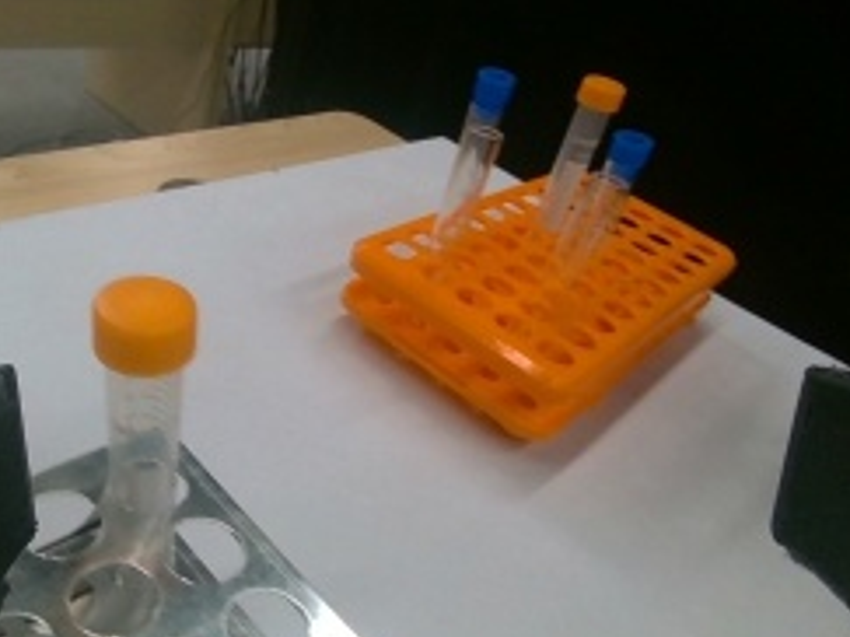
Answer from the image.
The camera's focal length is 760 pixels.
| the orange rack compared to the orange cap near [145, 309], nearer | orange cap |
